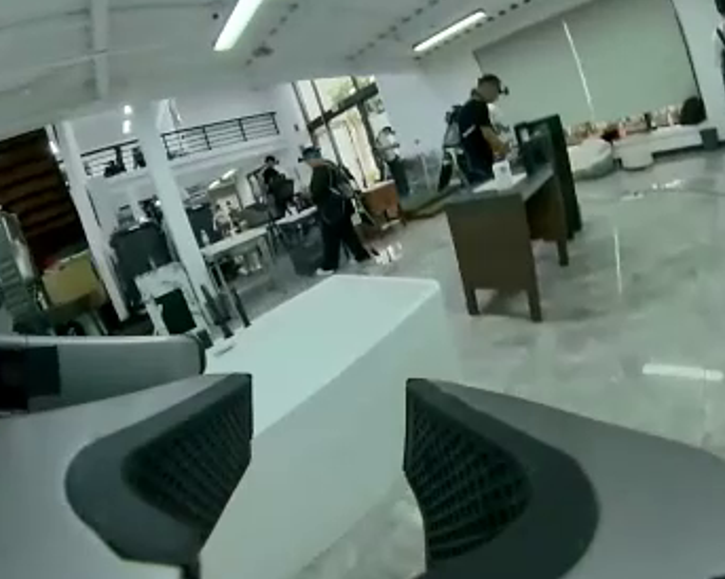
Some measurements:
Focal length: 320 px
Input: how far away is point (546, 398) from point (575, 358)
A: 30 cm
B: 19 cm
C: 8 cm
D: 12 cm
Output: A
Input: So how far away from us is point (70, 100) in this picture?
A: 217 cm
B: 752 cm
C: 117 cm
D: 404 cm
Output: A
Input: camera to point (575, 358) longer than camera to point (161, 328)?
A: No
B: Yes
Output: A
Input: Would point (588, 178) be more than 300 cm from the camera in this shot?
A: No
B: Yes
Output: B
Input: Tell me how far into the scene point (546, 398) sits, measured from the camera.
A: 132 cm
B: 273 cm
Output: A
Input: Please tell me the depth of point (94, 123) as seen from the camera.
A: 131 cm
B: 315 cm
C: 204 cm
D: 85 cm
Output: B
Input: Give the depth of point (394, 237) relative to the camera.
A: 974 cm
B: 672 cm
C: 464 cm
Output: C
